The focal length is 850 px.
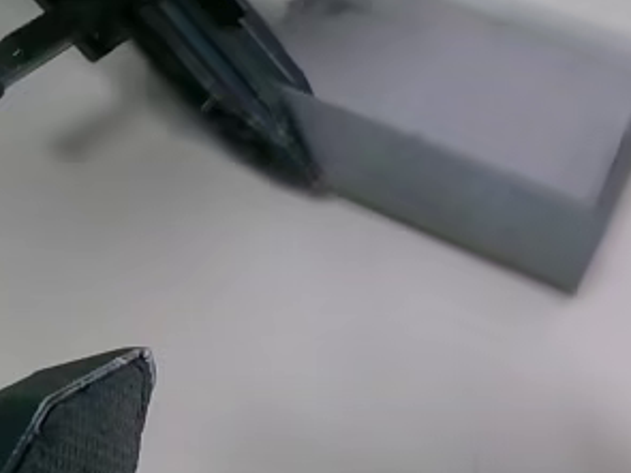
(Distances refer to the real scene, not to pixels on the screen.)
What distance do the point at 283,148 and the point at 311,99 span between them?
19mm

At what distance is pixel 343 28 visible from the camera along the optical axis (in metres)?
0.350

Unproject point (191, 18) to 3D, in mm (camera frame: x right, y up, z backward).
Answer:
(-38, 67, -275)

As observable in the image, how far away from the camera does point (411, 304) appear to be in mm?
249

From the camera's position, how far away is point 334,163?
10.77 inches

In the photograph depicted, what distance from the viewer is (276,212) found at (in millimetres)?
277

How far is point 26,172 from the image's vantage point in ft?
0.939

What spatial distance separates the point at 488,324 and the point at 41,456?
188mm

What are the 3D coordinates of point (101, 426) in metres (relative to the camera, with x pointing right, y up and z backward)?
(-0.022, -0.019, -0.086)

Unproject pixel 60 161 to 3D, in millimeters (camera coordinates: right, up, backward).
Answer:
(-85, 24, -291)

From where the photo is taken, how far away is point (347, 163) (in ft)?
0.888

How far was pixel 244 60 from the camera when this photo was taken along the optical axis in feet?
0.909

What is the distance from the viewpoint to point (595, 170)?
0.977 feet

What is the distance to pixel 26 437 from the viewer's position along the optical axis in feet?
0.232
